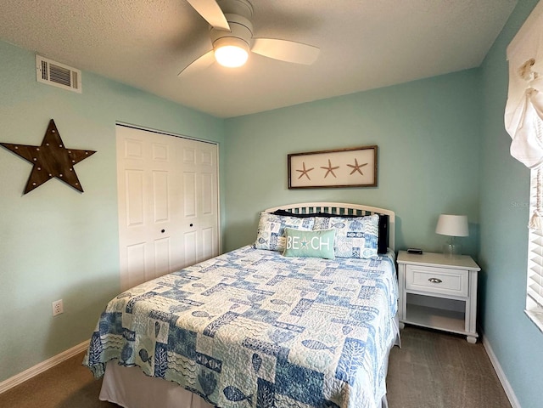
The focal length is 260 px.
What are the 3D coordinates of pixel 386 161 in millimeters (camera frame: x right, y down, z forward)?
(1241, -462, 2779)

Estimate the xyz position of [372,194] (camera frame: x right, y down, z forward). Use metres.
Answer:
(1.12, -0.11, 2.86)

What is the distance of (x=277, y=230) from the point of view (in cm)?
272

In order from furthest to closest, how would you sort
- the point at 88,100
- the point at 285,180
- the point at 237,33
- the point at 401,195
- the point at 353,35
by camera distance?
the point at 285,180 > the point at 401,195 > the point at 88,100 > the point at 353,35 > the point at 237,33

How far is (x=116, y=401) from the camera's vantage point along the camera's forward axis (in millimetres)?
1560

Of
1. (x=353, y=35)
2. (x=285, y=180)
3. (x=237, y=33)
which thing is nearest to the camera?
(x=237, y=33)

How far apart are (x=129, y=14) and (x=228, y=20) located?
2.05 feet

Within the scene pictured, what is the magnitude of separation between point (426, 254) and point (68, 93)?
11.4ft

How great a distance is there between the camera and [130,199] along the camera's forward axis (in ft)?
8.57

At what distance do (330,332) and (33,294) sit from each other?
221cm

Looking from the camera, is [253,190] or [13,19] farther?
[253,190]

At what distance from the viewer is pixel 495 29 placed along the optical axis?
175 centimetres

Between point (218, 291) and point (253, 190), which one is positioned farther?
point (253, 190)

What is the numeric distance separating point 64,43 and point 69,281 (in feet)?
5.97

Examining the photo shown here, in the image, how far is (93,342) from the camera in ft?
4.92

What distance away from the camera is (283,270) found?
2055 millimetres

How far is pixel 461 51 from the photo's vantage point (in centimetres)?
204

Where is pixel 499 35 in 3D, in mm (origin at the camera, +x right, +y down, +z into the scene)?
(1600, -1183, 1809)

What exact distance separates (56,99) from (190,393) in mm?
2327

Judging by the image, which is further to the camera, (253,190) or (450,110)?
(253,190)

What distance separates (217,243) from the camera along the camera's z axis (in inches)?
148

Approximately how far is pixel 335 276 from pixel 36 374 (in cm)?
236

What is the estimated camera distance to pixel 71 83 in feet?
6.99
